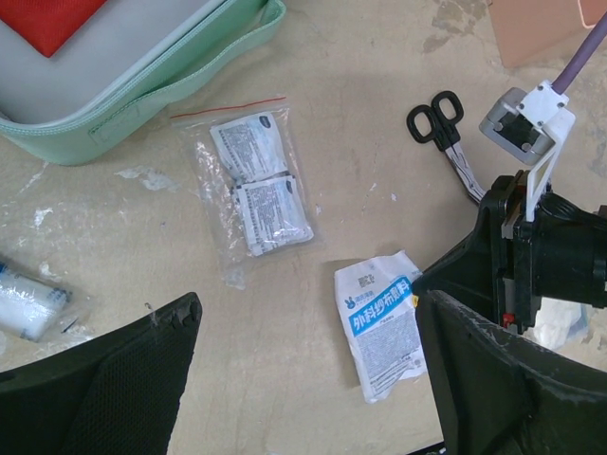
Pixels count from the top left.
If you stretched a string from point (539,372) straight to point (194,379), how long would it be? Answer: 0.275 metres
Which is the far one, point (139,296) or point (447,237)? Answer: point (447,237)
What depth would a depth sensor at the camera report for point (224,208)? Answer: 0.310 metres
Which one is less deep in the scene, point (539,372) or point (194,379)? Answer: point (539,372)
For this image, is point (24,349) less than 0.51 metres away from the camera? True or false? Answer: true
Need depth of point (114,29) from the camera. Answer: 0.286 metres
